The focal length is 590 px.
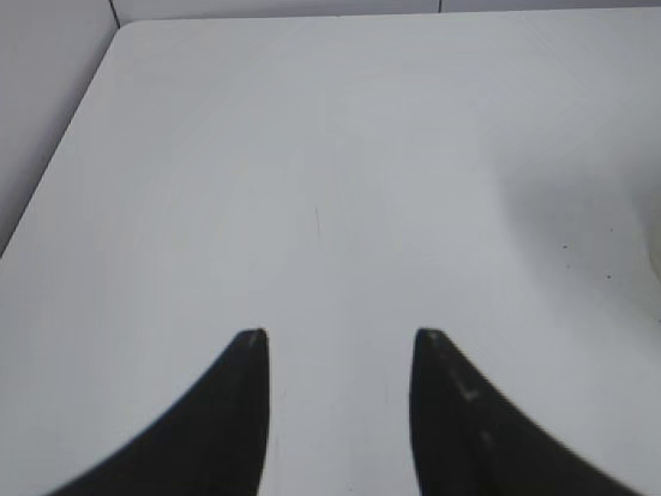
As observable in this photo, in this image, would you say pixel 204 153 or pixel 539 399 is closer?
pixel 539 399

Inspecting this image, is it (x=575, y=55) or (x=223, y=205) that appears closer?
(x=223, y=205)

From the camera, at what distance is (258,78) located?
1.973ft

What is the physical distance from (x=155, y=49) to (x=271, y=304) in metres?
0.370

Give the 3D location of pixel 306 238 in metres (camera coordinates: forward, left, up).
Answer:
(0.463, 0.019, 0.008)

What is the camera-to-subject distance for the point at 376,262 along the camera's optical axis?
0.445m

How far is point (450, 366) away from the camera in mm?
101

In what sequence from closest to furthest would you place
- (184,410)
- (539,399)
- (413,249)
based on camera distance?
(184,410)
(539,399)
(413,249)

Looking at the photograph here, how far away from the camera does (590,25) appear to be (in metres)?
0.636

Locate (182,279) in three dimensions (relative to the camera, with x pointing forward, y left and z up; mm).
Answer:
(442, 110, -23)

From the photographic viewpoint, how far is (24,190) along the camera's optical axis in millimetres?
524

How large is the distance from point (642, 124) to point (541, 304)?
23.2 cm

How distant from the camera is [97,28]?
2.101 feet

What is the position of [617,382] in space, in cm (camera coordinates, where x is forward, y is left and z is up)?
(38.0, -17.9, -8.4)

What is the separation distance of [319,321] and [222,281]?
8.1 cm

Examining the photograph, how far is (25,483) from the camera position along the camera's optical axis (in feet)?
1.156

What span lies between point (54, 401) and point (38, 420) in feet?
0.045

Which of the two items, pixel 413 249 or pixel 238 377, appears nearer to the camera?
pixel 238 377

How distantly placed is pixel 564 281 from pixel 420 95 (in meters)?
0.239

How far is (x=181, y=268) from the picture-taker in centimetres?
44.8

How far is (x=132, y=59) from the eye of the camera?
0.631m

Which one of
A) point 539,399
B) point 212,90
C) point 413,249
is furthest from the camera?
point 212,90

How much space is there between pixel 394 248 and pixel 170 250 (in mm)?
173
